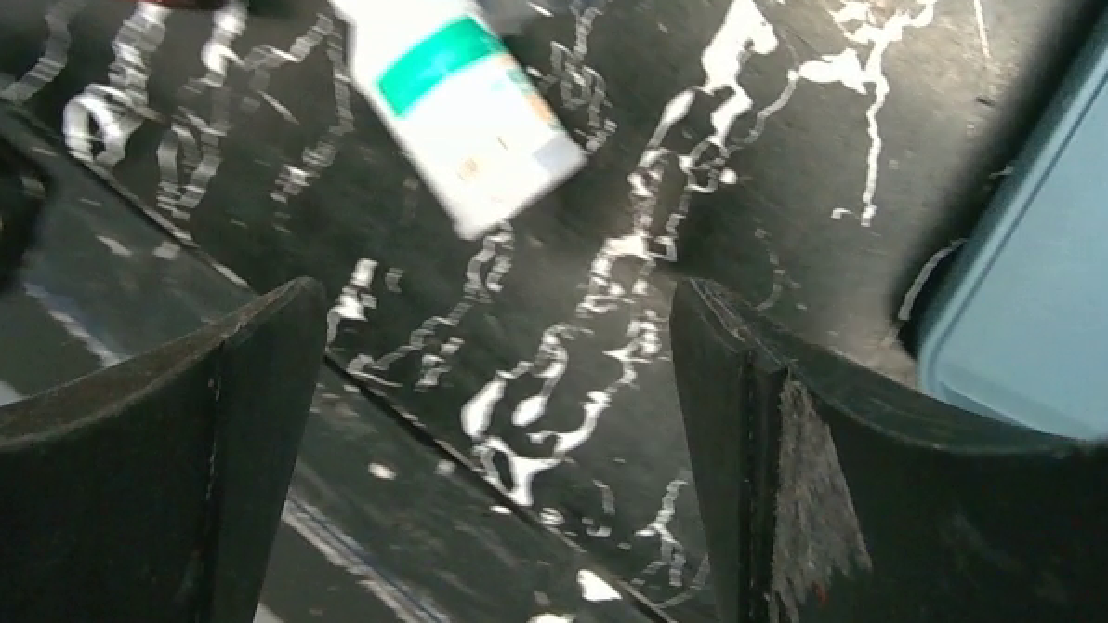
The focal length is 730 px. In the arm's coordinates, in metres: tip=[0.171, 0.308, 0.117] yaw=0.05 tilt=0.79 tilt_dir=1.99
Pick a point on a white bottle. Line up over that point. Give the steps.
White bottle: at (447, 86)
Spot straight below the gripper: (606, 216)
Error right in the picture ≈ -0.036 m
Error up in the picture ≈ 0.042 m
Picture right, in the arm's axes = (cos(yaw), sin(yaw)) = (cos(0.05), sin(0.05)) = (0.999, 0.050)
Picture up, in the arm's axes = (-sin(yaw), cos(yaw)) = (-0.050, 0.999)
Move = error right × picture right + error up × picture up = -0.036 × (0.999, 0.050) + 0.042 × (-0.050, 0.999) = (-0.038, 0.040) m
New position = tip + move = (0.171, 0.308) + (-0.038, 0.040) = (0.133, 0.348) m
Length of the move = √((-0.038)² + 0.040²) = 0.055 m
Lined up before the move (within 0.02 m)? 0.055 ≥ 0.02, so no
